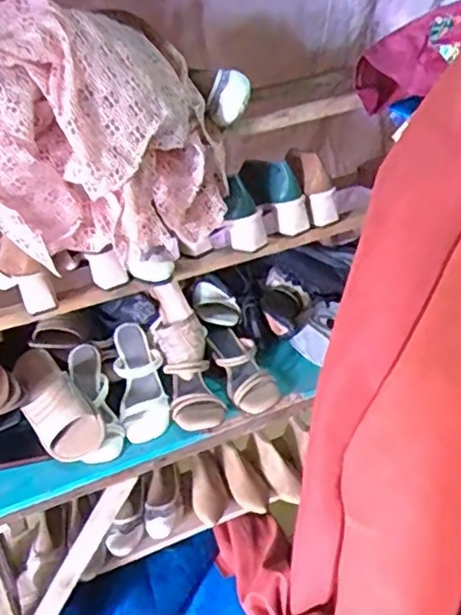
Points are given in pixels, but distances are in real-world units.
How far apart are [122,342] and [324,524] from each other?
0.52 metres

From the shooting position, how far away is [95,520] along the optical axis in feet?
3.44

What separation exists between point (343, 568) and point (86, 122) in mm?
920

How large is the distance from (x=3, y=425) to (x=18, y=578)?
15.18 inches

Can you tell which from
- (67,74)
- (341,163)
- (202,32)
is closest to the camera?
(67,74)

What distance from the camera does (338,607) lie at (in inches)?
47.91

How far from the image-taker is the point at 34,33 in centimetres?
76.8

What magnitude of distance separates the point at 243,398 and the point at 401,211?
1.332ft

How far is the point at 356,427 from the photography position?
1.06 metres

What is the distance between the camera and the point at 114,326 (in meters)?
1.18

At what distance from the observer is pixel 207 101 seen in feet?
2.99

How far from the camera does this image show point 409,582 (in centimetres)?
109.1

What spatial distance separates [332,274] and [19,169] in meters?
0.69

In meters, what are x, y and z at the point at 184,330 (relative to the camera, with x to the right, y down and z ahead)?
(-0.081, 0.040, 1.099)

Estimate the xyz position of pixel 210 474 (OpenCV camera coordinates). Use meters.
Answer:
(-0.048, 0.387, 1.452)

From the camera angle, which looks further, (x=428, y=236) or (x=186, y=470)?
(x=186, y=470)

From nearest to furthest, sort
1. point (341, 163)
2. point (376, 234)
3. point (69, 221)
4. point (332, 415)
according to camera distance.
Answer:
point (69, 221) → point (376, 234) → point (332, 415) → point (341, 163)

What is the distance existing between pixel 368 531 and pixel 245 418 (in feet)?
1.03

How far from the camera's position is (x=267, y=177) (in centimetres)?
106.9

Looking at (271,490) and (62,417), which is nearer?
(62,417)

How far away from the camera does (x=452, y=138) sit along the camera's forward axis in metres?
0.85

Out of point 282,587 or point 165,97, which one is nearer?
point 165,97

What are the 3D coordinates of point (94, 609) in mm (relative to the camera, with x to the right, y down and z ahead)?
(-294, 650, 1336)
